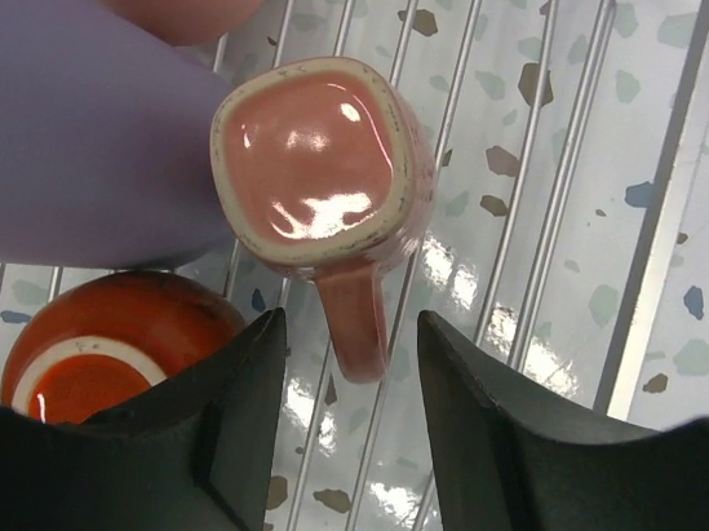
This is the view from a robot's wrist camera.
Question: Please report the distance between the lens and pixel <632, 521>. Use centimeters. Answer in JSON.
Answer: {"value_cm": 4.0}

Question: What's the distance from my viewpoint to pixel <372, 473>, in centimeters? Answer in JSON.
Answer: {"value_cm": 25.1}

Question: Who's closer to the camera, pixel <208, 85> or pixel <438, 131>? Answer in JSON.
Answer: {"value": "pixel <208, 85>"}

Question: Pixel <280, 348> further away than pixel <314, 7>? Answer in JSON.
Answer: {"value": false}

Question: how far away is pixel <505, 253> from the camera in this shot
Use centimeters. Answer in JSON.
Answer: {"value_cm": 24.0}

